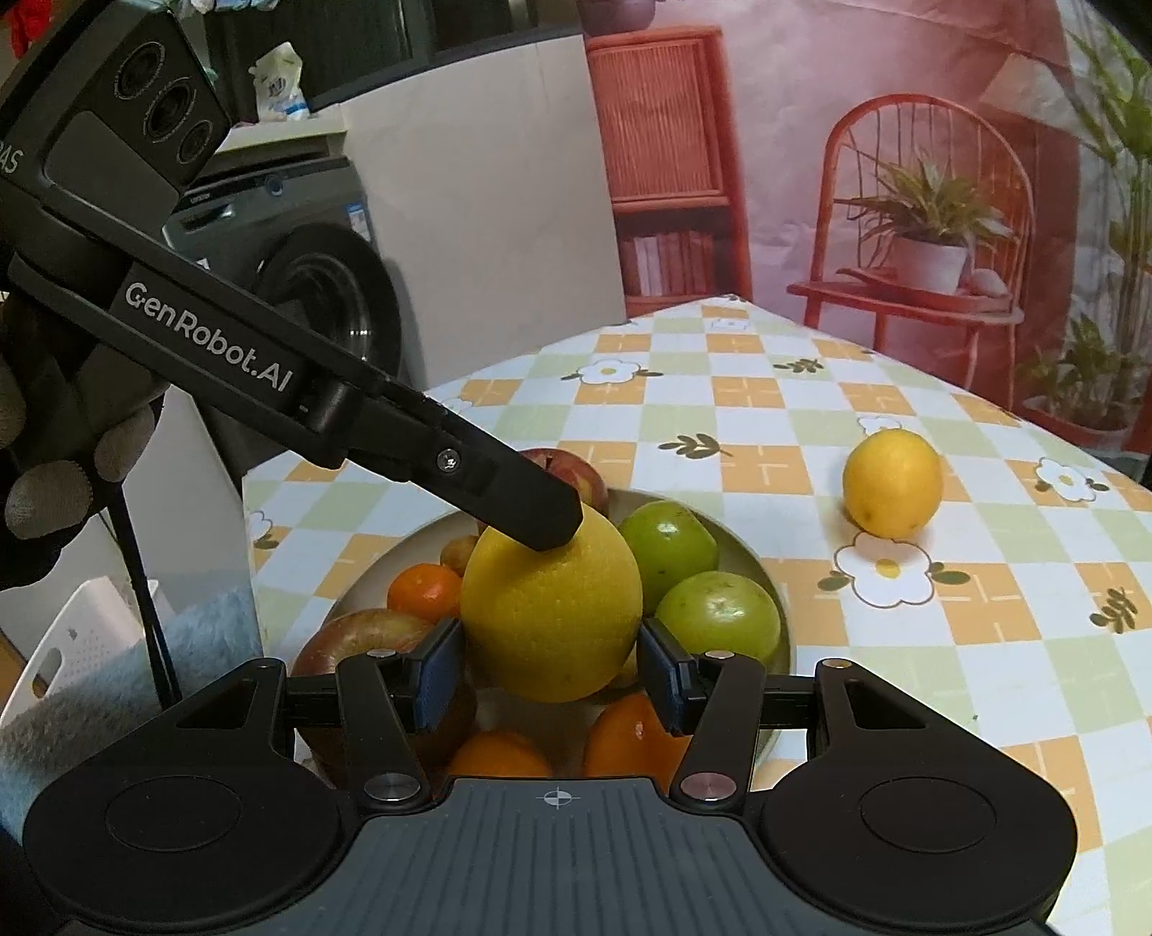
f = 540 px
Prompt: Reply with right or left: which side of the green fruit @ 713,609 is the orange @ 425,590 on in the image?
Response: left

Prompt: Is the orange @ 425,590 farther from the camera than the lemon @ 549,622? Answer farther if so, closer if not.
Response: farther

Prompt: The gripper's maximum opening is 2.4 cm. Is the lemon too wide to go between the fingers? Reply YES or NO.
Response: YES

